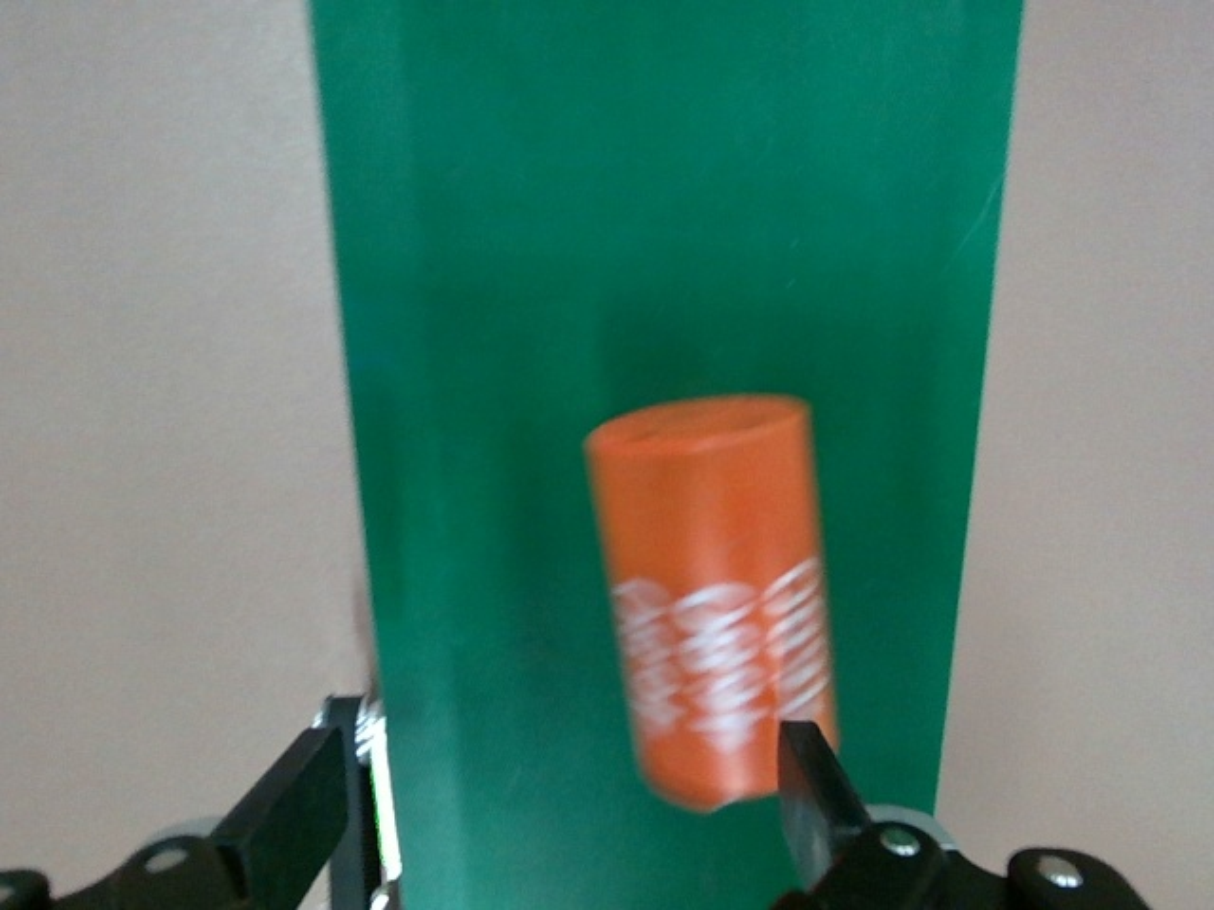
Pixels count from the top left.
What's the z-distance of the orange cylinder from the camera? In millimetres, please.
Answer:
Maybe 157 millimeters.
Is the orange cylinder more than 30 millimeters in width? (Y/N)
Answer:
Y
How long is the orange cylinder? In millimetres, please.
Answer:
It's 92 millimeters long.
